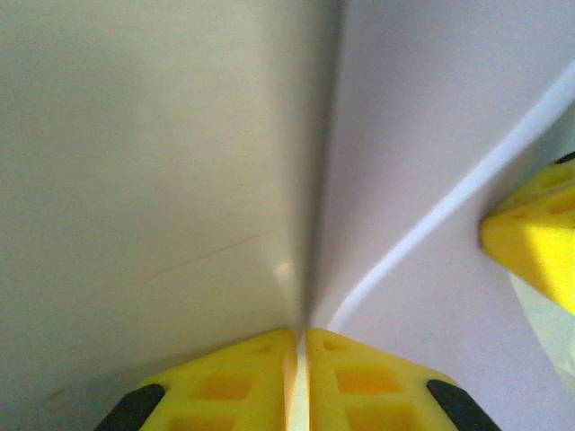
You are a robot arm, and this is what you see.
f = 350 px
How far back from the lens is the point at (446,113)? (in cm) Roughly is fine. 10
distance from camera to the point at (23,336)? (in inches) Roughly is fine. 2
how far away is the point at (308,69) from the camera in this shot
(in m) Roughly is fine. 0.07
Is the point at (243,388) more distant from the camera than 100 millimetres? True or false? false
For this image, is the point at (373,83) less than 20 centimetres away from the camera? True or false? true
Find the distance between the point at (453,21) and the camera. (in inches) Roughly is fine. 4
